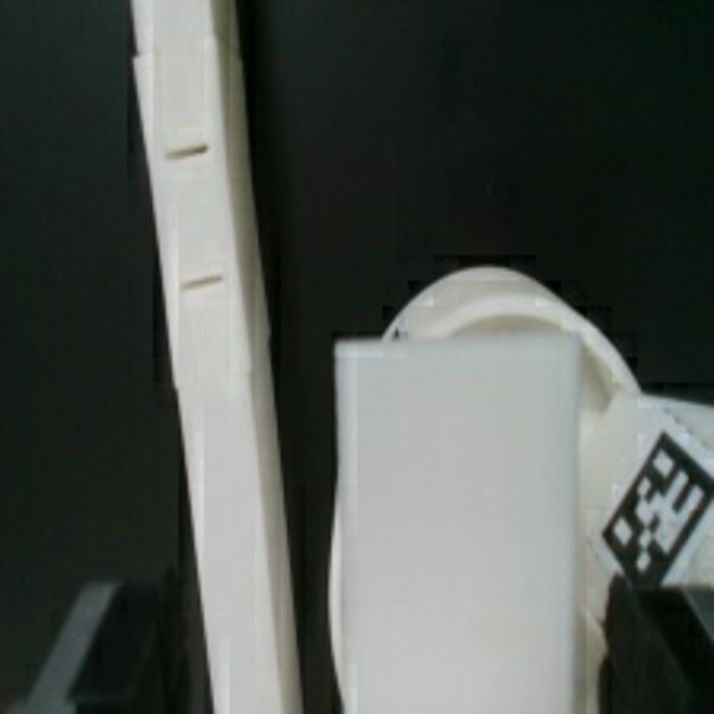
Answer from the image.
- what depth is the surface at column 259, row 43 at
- 16.1 centimeters.
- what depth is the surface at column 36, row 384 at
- 17.3 centimeters.
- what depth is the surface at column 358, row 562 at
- 7.5 centimeters.
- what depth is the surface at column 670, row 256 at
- 16.6 centimeters.
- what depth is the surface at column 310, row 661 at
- 18.3 centimeters.
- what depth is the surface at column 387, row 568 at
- 7.5 centimeters.
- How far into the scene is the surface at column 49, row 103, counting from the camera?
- 16.3 centimeters.
